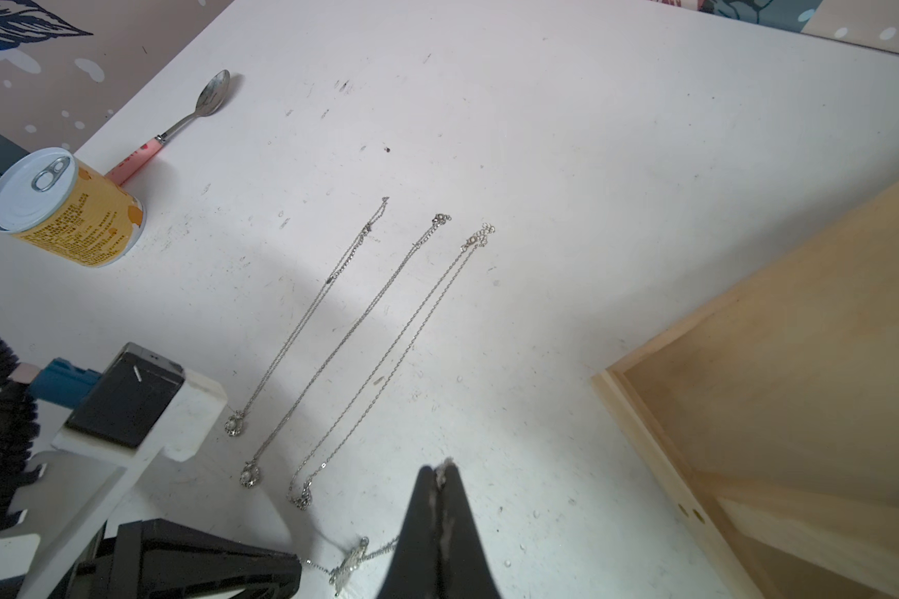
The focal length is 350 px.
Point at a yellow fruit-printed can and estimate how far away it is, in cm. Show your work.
Pixel: (54, 203)
Edge pixels: (50, 251), (84, 164)
Size in pixels = sqrt((84 - 50)^2 + (251 - 164)^2) = 93 px
True size ≈ 7.2 cm
Distance from the camera = focal length * true size / size in pixels = 350 * 7.2 / 93 = 27.1 cm
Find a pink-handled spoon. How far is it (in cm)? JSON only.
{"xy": [212, 95], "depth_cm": 36.8}
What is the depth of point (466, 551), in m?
0.066
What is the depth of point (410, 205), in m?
0.292
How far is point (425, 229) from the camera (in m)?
0.282
